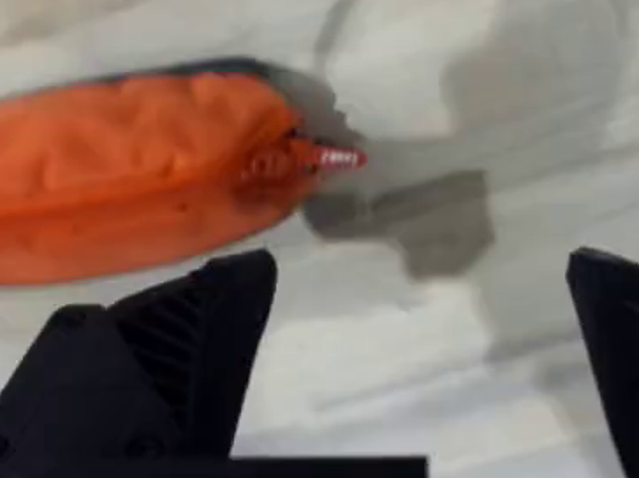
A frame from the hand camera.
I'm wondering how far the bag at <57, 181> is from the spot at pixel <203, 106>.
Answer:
About 5.8 centimetres
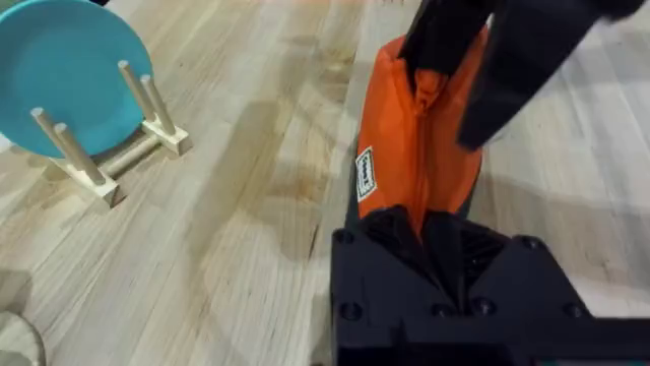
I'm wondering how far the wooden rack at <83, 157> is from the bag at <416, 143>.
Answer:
About 22.2 centimetres
